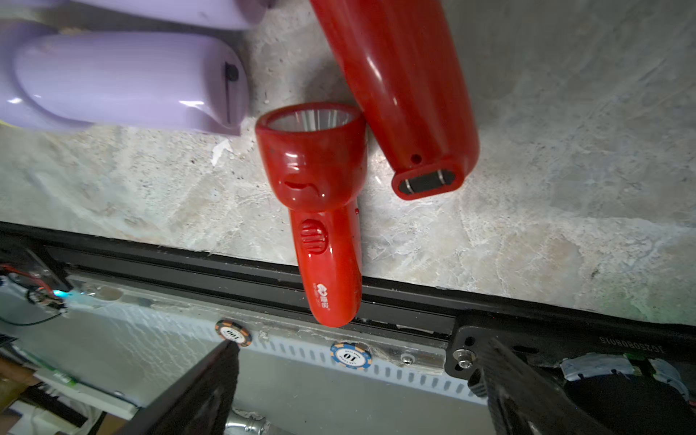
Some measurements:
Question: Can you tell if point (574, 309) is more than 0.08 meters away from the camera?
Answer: Yes

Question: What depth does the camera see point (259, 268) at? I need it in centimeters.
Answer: 19.8 centimeters

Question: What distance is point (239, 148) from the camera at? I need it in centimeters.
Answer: 14.6 centimeters

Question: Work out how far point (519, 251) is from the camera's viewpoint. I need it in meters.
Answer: 0.142 meters

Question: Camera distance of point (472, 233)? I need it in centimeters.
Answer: 14.3 centimeters

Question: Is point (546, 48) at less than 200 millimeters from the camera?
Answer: Yes

